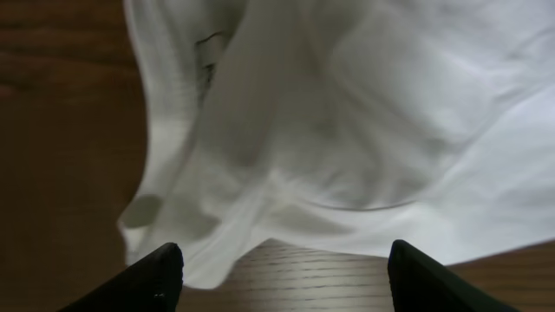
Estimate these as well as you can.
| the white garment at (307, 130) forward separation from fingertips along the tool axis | 7.4 cm |
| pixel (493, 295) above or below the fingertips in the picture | Below |
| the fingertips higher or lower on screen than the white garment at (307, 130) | Lower |
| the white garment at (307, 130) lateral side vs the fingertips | Right |
